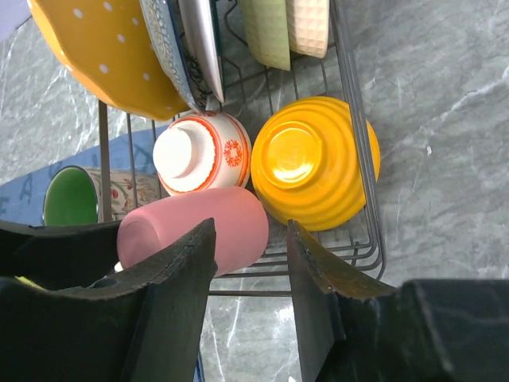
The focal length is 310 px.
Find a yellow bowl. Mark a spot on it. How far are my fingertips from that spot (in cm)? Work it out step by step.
Where the fingertips would meet: pixel (249, 228), depth ~ 14.9 cm
Yellow bowl: pixel (305, 162), depth ~ 25.1 cm
Ahead = object depth - fingertip depth = 25.1 - 14.9 = 10.2 cm
Right of the fingertips ~ 4.1 cm
Down from the fingertips ~ -4.0 cm
Distance = sqrt(ahead**2 + right**2 + down**2) = sqrt(10.2**2 + 4.1**2 + (-4.0)**2) = 11.7 cm
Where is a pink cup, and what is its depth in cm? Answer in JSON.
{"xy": [151, 227], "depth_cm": 20.7}
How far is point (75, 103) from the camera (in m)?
0.523
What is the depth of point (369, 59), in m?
0.302
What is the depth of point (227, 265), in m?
0.249
